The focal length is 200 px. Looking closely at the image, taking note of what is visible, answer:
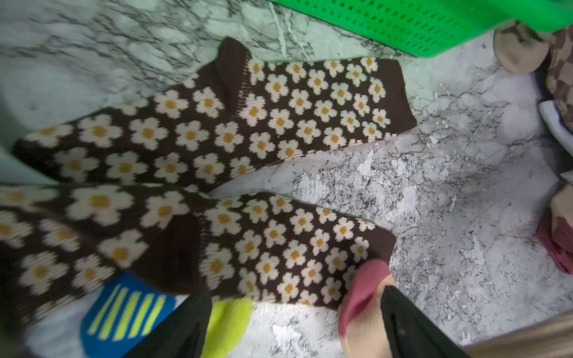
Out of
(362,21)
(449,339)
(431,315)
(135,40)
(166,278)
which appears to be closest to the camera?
(449,339)

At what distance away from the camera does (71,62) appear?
0.129 meters

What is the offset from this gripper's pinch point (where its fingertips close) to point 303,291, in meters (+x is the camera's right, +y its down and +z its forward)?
(0.008, 0.031, 0.065)

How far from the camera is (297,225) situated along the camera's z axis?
0.160 meters

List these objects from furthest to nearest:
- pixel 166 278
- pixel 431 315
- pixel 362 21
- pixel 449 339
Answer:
pixel 431 315 > pixel 362 21 > pixel 166 278 > pixel 449 339

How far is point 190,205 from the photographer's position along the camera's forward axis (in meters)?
0.118

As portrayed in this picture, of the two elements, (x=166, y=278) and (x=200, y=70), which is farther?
(x=200, y=70)

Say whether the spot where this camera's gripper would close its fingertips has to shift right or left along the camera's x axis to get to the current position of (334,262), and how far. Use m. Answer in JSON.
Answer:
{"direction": "right", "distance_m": 0.036}

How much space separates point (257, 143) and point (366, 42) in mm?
145

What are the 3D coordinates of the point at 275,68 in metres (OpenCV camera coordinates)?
(-0.014, -0.086, 0.160)

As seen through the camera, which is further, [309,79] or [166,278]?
[309,79]

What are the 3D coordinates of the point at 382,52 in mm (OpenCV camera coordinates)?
(90, -122, 200)

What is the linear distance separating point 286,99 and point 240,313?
152mm

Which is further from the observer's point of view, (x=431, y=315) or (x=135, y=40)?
(x=431, y=315)

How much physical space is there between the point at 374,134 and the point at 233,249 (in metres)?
0.149

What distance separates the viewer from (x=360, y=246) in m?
0.177

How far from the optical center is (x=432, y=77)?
0.217 meters

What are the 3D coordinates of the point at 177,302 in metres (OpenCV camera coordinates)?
(-0.075, 0.073, 0.130)

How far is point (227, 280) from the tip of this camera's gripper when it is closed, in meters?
0.045

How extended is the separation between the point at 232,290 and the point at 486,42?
371mm

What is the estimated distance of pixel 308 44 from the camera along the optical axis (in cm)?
17.7

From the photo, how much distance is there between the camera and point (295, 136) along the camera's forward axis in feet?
0.545

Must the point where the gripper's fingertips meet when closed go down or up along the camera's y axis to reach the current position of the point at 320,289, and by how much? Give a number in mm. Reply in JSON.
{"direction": "down", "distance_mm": 33}

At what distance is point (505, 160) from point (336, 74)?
0.240 m

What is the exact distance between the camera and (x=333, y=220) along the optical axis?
17.3 centimetres

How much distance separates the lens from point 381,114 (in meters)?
0.190

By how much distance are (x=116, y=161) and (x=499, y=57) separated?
0.412 m
